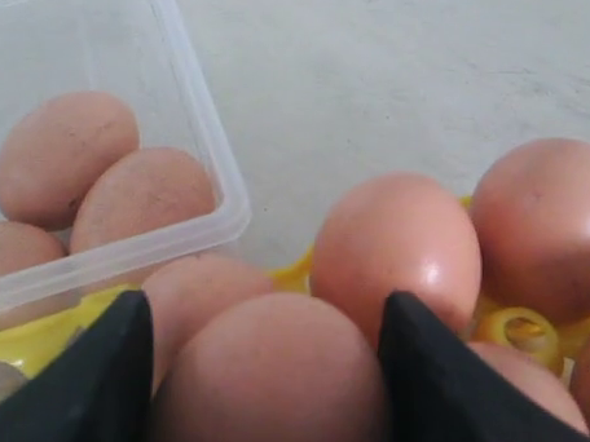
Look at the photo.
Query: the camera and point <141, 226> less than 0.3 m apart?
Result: yes
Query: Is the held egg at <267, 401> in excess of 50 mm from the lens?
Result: yes
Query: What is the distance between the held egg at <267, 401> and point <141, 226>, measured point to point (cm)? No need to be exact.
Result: About 10 cm apart.
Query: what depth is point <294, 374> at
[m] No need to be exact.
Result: About 0.09 m from the camera.
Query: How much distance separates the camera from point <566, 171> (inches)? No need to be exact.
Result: That's 6 in.
